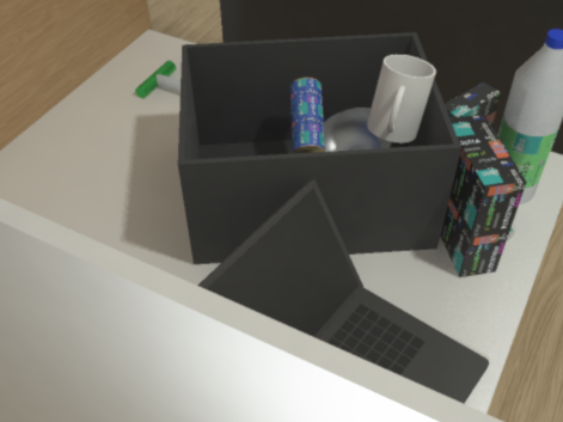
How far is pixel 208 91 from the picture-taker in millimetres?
1230

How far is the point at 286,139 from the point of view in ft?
4.347

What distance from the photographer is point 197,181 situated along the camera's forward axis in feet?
3.236

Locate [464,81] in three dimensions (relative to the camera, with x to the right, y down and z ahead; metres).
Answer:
(0.445, -0.313, 1.684)

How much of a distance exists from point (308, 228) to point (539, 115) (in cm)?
40.5

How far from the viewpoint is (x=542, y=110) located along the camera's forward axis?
1.058 m

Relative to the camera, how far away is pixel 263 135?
1314 mm

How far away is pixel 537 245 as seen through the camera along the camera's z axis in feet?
3.747

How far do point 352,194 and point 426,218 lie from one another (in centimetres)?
13.6

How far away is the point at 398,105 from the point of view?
1.018 meters

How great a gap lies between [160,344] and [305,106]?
0.650m

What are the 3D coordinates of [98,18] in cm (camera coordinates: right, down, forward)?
(-38.1, -40.1, 144.1)

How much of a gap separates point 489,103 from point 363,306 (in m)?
0.389

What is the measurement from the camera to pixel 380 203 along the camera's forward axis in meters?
1.050

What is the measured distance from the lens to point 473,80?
1669mm

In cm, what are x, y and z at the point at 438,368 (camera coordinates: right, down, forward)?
(22.0, 22.2, 97.1)
